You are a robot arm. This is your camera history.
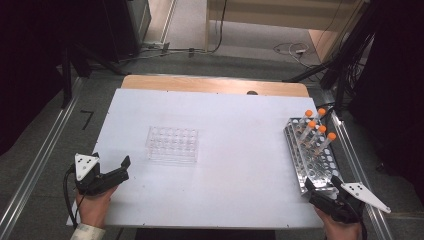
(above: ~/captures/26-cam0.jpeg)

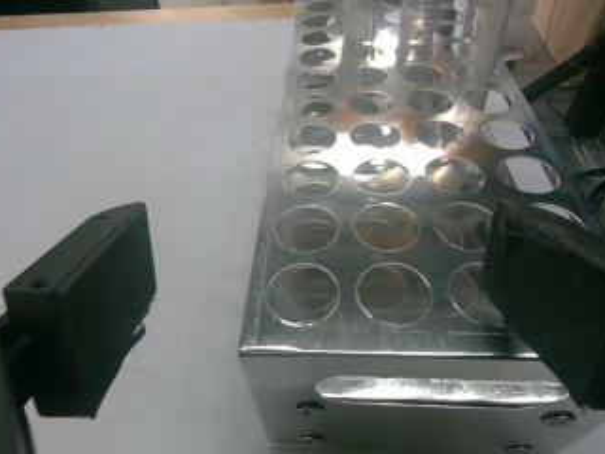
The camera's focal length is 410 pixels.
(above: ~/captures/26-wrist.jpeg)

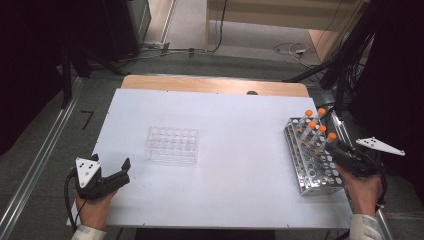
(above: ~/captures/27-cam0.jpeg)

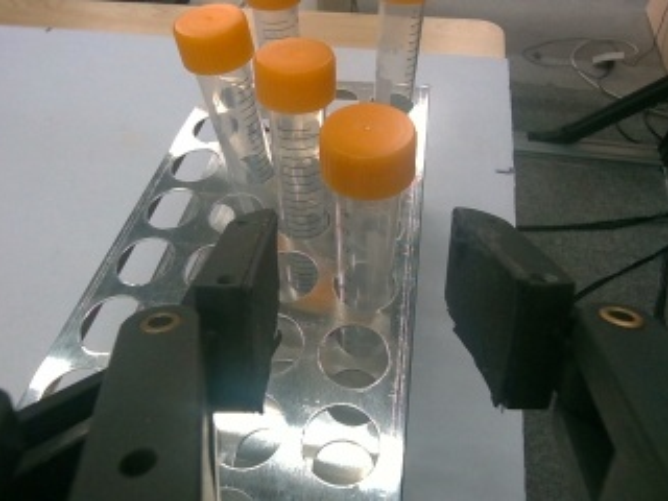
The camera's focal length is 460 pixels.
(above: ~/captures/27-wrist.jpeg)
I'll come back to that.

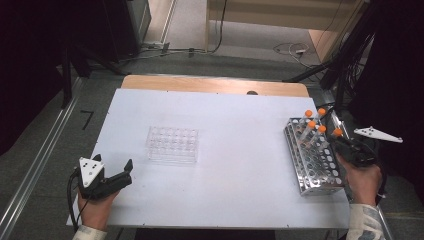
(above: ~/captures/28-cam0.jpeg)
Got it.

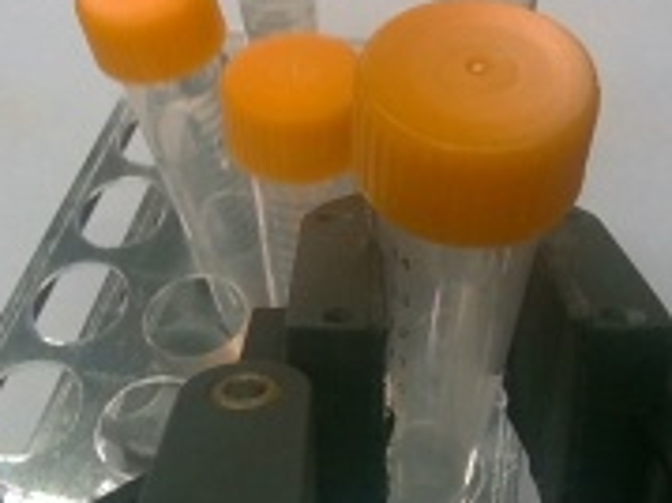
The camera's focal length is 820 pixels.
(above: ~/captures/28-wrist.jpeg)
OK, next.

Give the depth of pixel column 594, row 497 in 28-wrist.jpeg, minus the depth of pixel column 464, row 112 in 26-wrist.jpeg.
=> -0.084 meters
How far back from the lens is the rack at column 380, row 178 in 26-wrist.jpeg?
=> ~0.134 meters
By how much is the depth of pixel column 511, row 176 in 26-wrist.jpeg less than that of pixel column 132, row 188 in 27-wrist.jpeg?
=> 0.147 meters
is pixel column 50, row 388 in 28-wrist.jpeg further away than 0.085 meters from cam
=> Yes
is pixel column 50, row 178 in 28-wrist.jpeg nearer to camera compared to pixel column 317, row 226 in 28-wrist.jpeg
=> No
